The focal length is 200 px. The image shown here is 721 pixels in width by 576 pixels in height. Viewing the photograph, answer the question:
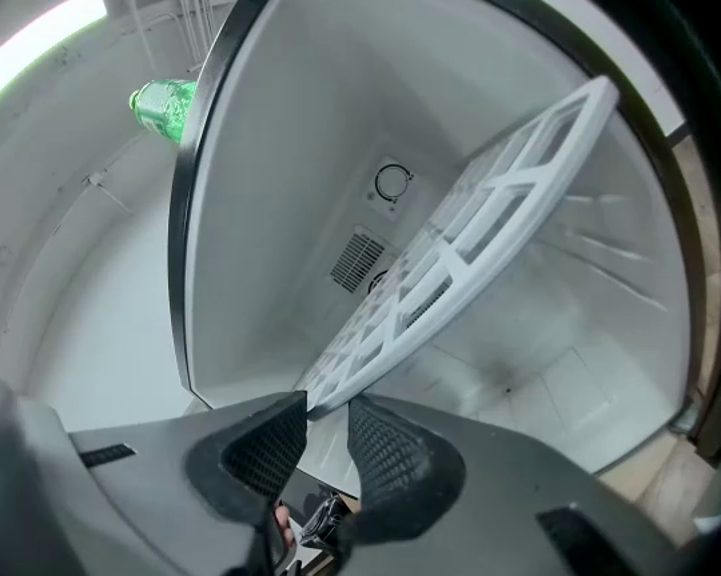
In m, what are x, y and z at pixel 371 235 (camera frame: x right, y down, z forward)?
(0.016, -0.070, 0.266)

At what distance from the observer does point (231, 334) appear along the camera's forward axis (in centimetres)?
18.8

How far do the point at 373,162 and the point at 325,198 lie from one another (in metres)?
0.079

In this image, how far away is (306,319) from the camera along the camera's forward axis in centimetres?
34.4

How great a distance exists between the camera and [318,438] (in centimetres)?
23.7

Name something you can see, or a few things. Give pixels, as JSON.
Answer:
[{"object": "flat white grid-patterned shelf", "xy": [442, 270]}]

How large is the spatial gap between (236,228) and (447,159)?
209 millimetres

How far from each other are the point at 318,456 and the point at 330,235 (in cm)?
30.6

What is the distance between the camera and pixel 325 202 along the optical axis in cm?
21.4

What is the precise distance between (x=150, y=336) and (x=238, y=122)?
1487 millimetres

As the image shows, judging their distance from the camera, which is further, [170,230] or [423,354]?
[423,354]

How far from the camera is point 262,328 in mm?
269

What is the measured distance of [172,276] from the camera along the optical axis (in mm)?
99

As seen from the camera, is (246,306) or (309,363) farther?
(309,363)

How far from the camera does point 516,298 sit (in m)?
0.251

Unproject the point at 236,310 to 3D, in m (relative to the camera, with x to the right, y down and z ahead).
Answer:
(-0.118, 0.021, 0.171)

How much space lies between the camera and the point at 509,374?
29.4 centimetres

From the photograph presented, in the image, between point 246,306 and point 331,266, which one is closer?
point 246,306
